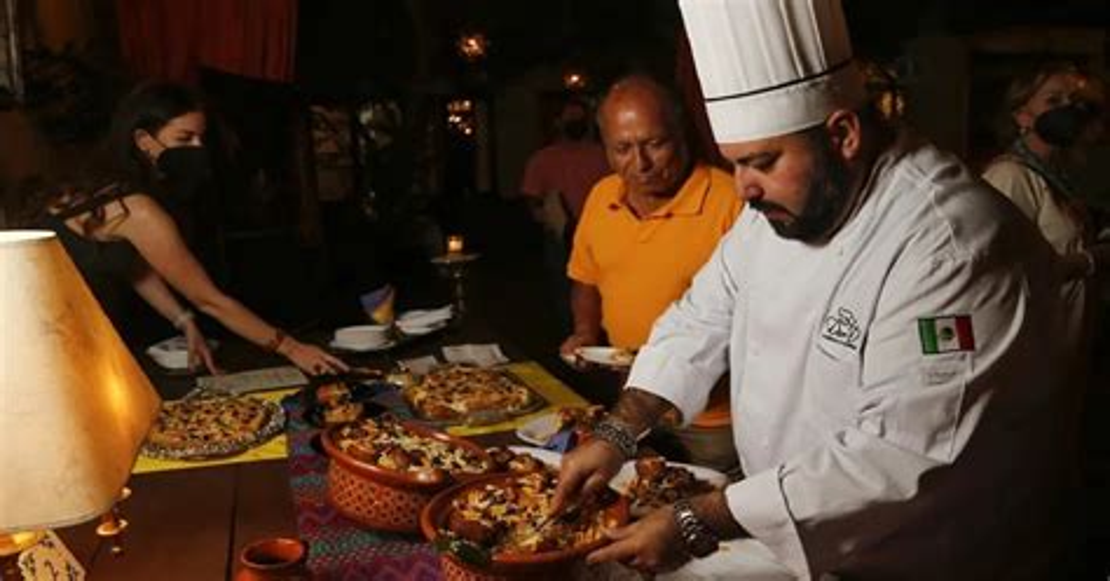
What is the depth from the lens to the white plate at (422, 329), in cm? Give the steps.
Opposite edges: (396, 325), (449, 321)
True size across the view: about 20.9 cm
Size in pixels = sqrt((449 - 396)^2 + (325 - 321)^2) = 53 px
Focal length: about 900 px
Distance = focal length * true size / size in pixels = 900 * 20.9 / 53 = 354.9 cm
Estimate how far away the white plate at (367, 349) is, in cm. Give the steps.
Opposite edges: (329, 346), (396, 346)
True size across the view: about 24.7 cm
Size in pixels = 396 - 329 = 67 px
Distance = focal length * true size / size in pixels = 900 * 24.7 / 67 = 331.8 cm
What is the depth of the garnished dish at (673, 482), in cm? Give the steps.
Opposite edges: (630, 511), (723, 479)
True size across the view: about 20.9 cm
Size in pixels = sqrt((723 - 630)^2 + (511 - 479)^2) = 98 px
Distance = focal length * true size / size in pixels = 900 * 20.9 / 98 = 191.9 cm
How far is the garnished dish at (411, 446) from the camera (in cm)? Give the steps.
Opposite edges: (336, 428), (486, 472)
True size across the view: about 33.9 cm
Size in pixels = sqrt((486 - 336)^2 + (472 - 428)^2) = 156 px
Distance = focal length * true size / size in pixels = 900 * 33.9 / 156 = 195.6 cm
